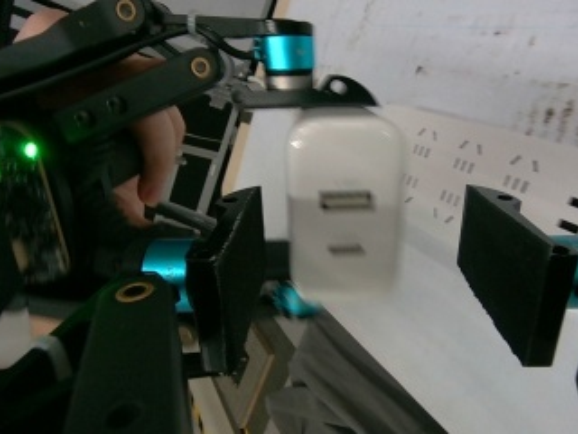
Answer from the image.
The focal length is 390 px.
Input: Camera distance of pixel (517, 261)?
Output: Approximately 7.9 cm
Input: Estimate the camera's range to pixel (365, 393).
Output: Approximately 35.4 cm
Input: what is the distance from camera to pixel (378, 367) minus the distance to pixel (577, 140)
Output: Approximately 11.0 cm
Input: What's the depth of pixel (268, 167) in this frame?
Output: Approximately 56.6 cm
